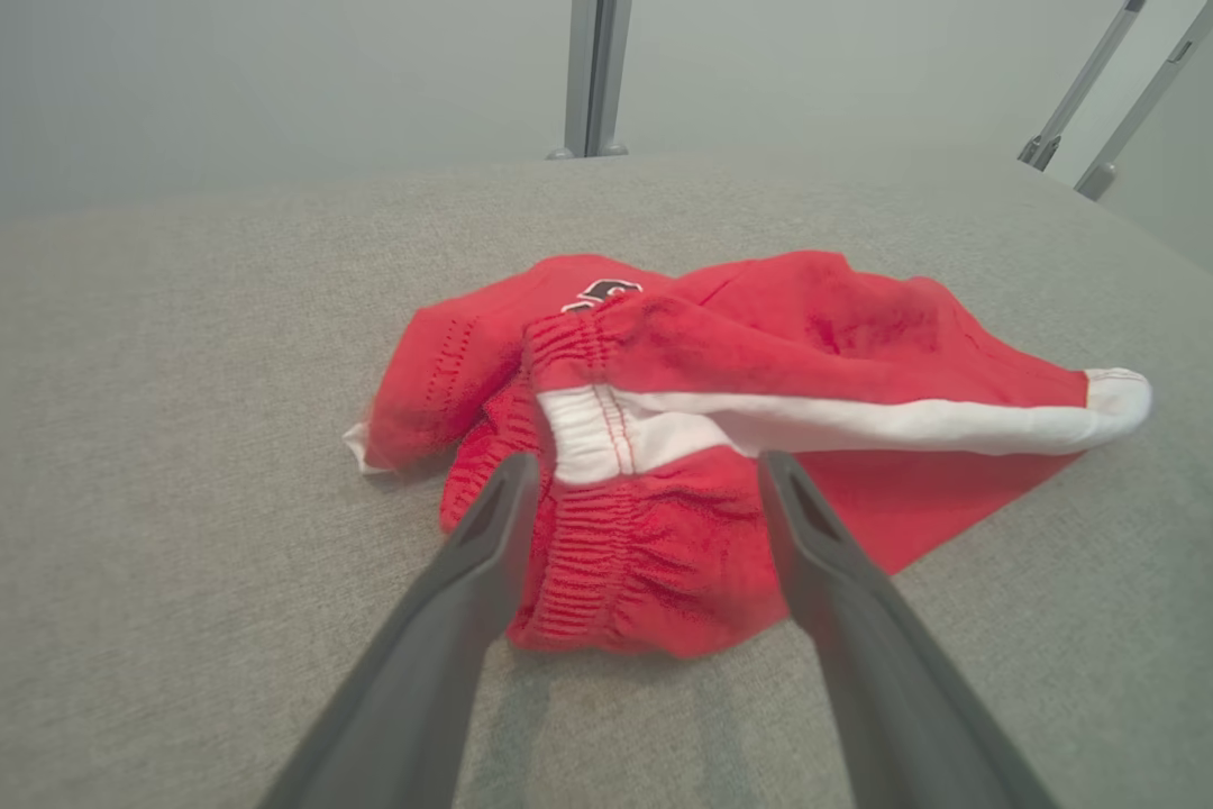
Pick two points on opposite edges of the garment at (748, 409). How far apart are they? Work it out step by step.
Actual size: about 10.8 cm
Edge pixels: (746, 260), (751, 633)
Size in pixels = sqrt((751 - 746)^2 + (633 - 260)^2) = 373 px
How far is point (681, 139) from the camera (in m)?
0.726
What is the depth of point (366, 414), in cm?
19.5
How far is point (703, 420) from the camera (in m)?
0.137
